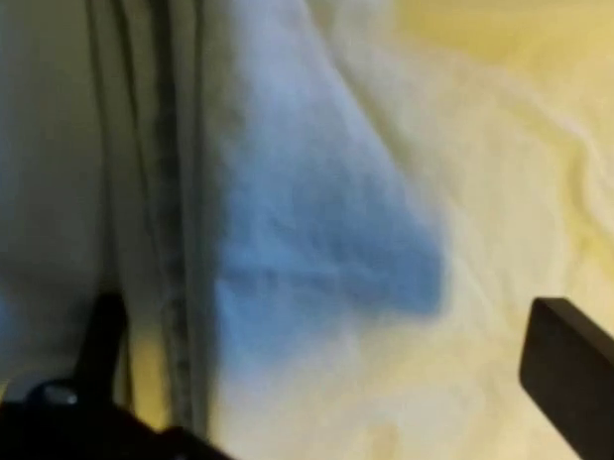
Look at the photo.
For this image, determine the depth of the point at 202,301. Round it.
Answer:
14 centimetres.
How far off is the point at 195,78 from whoever took this picture? Round it.
Answer:
13 centimetres.
What's the depth of the point at 276,96 in this frame? Round it.
Answer:
14 centimetres.
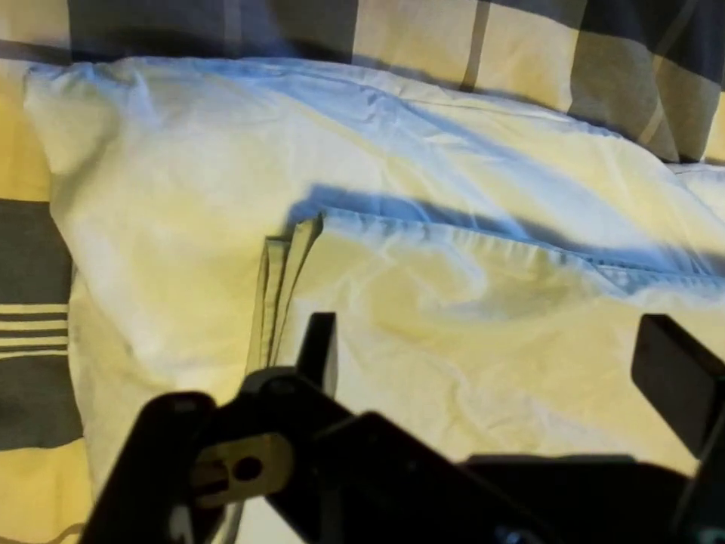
For this image, determine the depth of the point at 40,132. Round it.
Answer:
26 centimetres.
How far off is the point at 634,428 from whoever took this picture? Round it.
Answer:
40 centimetres.
What's the depth of the point at 464,264 in this frame? Round it.
Answer:
32 centimetres.
